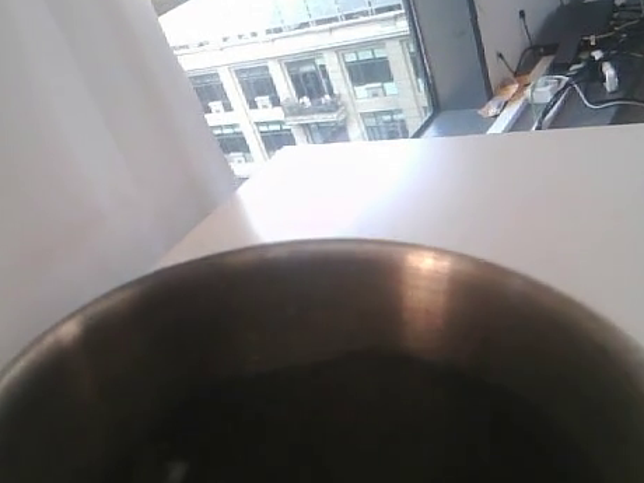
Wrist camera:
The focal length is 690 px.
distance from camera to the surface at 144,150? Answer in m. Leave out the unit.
0.691
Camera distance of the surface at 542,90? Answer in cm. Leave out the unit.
224.0
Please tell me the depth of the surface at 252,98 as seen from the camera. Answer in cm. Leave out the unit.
251.9
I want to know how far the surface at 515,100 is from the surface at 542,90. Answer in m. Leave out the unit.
0.090
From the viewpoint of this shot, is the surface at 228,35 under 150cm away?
no
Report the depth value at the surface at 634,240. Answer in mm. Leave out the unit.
461
